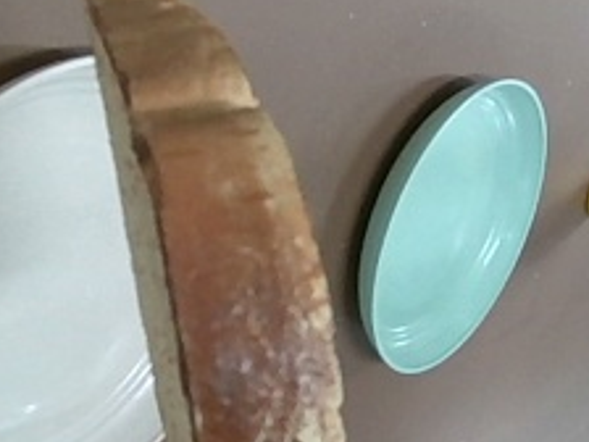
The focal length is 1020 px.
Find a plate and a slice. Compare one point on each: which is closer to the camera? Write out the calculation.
Plate: at (450, 222), depth: about 68.7 cm
Slice: at (235, 295), depth: about 11.5 cm
Comparison: 11.5 < 68.7
Closer: slice
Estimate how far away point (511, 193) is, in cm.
72.7
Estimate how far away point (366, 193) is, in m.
0.597
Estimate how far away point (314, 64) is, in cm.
50.9
